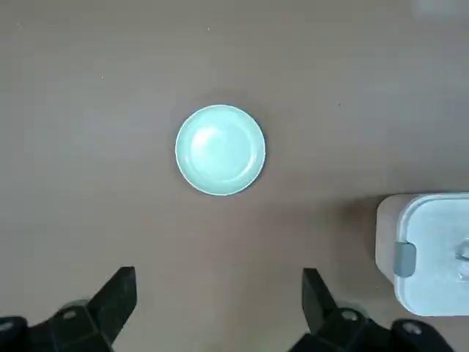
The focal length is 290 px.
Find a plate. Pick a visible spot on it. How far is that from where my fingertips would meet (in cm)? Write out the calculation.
Where the fingertips would meet: at (220, 272), depth ~ 15.6 cm
Plate: at (220, 149), depth ~ 65.0 cm
Ahead = object depth - fingertip depth = 65.0 - 15.6 = 49.4 cm
Right of the fingertips ~ -2.7 cm
Down from the fingertips ~ -11.9 cm
Distance = sqrt(ahead**2 + right**2 + down**2) = sqrt(49.4**2 + (-2.7)**2 + (-11.9)**2) = 50.9 cm
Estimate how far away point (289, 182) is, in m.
0.667
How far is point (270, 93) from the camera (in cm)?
64.5
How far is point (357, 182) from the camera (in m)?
0.669
